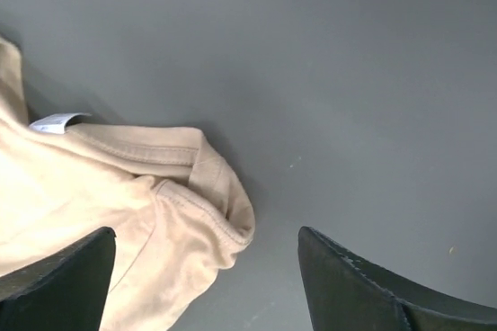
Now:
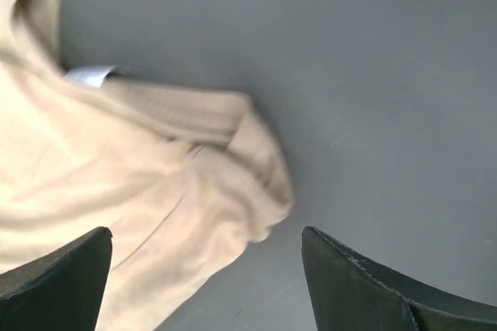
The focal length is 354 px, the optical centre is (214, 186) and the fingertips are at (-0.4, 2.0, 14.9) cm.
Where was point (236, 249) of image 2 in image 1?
[209, 277]
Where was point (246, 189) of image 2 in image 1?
[210, 219]
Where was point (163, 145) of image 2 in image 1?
[129, 182]
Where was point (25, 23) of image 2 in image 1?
out of view
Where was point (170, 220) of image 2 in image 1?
[144, 253]
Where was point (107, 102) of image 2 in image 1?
[72, 145]
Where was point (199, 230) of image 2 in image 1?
[171, 261]
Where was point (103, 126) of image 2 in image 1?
[72, 168]
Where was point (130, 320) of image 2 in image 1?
out of view
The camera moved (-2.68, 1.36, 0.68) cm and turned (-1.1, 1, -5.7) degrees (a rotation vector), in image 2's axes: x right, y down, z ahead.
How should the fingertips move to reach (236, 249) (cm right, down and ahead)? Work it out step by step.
Match in image 1: (209, 277)
Lens distortion: small
With the camera's turn undone = (209, 277) rotated by (1.1, -1, 5.7) degrees = (194, 269)
Parallax in x = 194 − 236 = -42 px
Pixels from centre = 194 − 214 = -20 px
Depth = (focal length × move right − pixels from centre × move ahead) / parallax = (354 × (-2.68) − (-20) × 0.68) / (-42) = (-948.72 − (-13.6)) / (-42) = -935.12 / (-42) = 22.3 cm
Right of the camera = (x − centre x) × depth / focal length = (236 − 214) × 22.3 / 354 = 1.4 cm
Down from the camera = (y − centre y) × depth / focal length = (249 − 186) × 22.3 / 354 = 4.0 cm
Offset = (right, down, depth) − fingertips = (1.4, 4.0, 22.3) − (-0.4, 2.0, 14.9) = (1.8, 2.0, 7.4) cm
Between the fingers? no
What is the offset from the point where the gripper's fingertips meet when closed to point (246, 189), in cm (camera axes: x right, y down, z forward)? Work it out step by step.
Match in image 1: (210, 219)
Lens distortion: small
With the camera's turn undone = (210, 219) rotated by (1.1, -1, 5.7) degrees = (201, 211)
Parallax in x = 201 − 246 = -45 px
Pixels from centre = 201 − 214 = -13 px
Depth = (focal length × move right − pixels from centre × move ahead) / parallax = (354 × (-2.68) − (-13) × 0.68) / (-45) = (-948.72 − (-8.84)) / (-45) = -939.88 / (-45) = 20.9 cm
Right of the camera = (x − centre x) × depth / focal length = (246 − 214) × 20.9 / 354 = 1.9 cm
Down from the camera = (y − centre y) × depth / focal length = (189 − 186) × 20.9 / 354 = 0.2 cm
Offset = (right, down, depth) − fingertips = (1.9, 0.2, 20.9) − (-0.4, 2.0, 14.9) = (2.3, -1.8, 6.0) cm
Between the fingers? no
